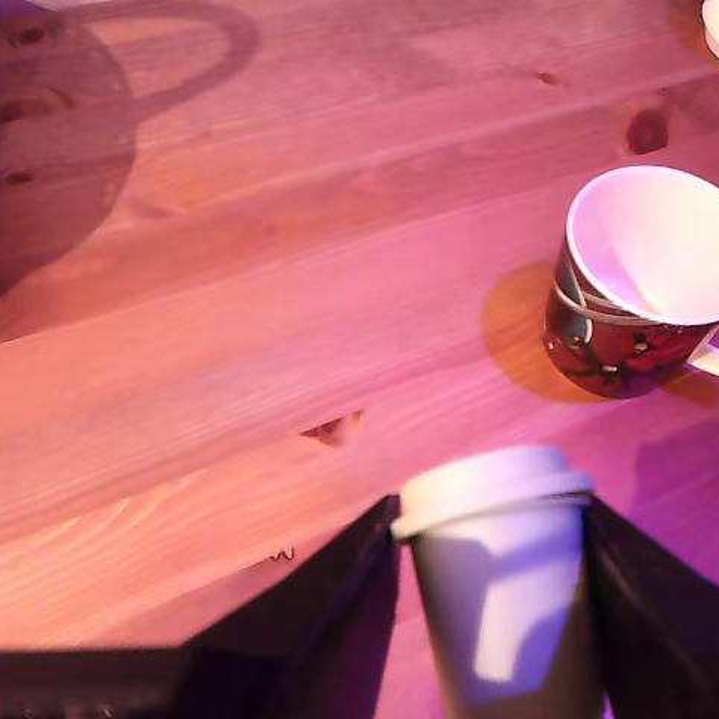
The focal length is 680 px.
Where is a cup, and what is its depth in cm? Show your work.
Position in the image: (661, 253)
Opposite edges: (646, 167), (674, 369)
Size in pixels = √((674 − 646)² + (369 − 167)²) = 204 px
Real size ≈ 8.9 cm
Depth = focal length × real size ÷ size in pixels = 680 × 8.9 ÷ 204 = 29.7 cm
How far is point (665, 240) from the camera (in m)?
0.320
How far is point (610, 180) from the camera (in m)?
0.293
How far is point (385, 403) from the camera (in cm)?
31.4
